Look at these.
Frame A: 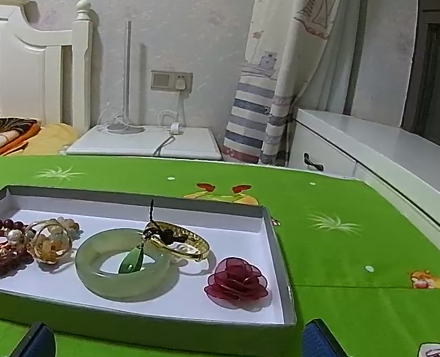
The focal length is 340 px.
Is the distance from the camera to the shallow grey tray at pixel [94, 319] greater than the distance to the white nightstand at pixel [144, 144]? No
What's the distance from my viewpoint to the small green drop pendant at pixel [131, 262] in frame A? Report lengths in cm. 26.6 centimeters
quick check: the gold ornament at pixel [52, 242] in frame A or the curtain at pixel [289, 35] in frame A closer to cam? The gold ornament
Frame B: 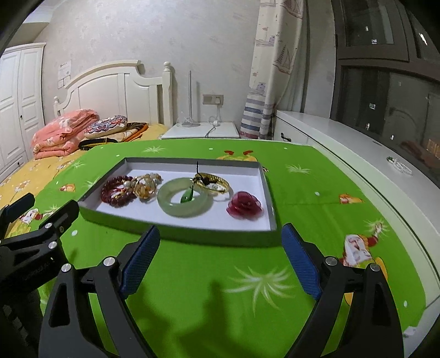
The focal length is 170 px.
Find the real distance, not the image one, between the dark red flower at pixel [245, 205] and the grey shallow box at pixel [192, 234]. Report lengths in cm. 8.2 centimeters
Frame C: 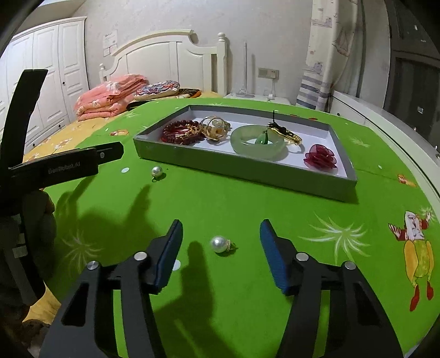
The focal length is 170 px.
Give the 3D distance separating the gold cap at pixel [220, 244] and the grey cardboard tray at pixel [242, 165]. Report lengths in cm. 8.9 centimeters
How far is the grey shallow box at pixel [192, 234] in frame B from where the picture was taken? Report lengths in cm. 18.5 centimeters
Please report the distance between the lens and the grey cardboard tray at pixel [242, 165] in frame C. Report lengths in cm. 17.8 centimeters
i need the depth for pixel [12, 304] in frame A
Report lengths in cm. 18.9 centimeters
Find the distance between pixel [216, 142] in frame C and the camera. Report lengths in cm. 25.7 centimeters
